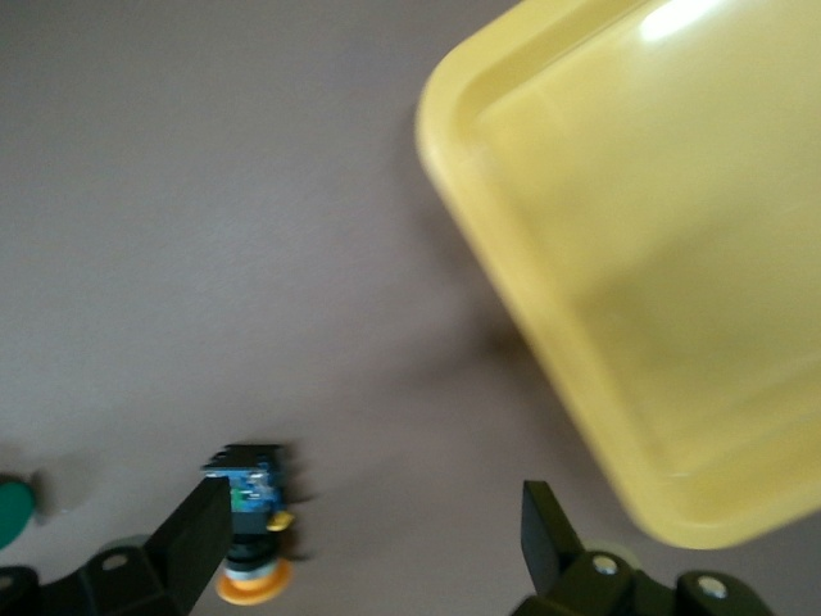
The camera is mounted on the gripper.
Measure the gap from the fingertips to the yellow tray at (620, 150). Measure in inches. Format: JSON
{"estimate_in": 7.4}
